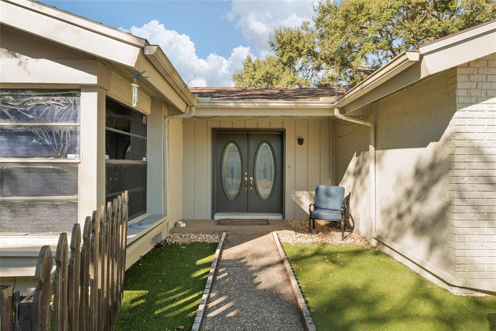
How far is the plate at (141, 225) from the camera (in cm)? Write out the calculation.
Opposite edges: (130, 225), (151, 225)
True size ≈ 35.8 cm
Size in the image = 151 - 130 = 21 px
Focal length ≈ 260 px
Depth = focal length · true size / size in the image = 260 · 35.8 / 21 = 443.2 cm
